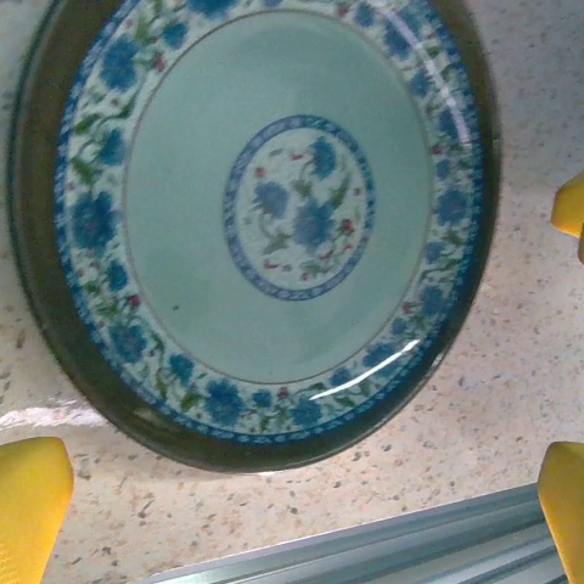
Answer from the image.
Operator: How far should I advance the hand so its fingertips are level with the plate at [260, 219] in centimetres? Round it. Return JSON.
Robot: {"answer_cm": 6}
Operator: I'm aiming for the plate: left or right from here? Return JSON.
Robot: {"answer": "left"}
Operator: Quick one: lateral offset from the jaws to the metal rail in centimetres? Round it. Return JSON. Positive means right.
Robot: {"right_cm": 5}
Operator: Moving forward 6 centimetres along where it's aimed, does the hand stay short of the metal rail? Return JSON.
Robot: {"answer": true}
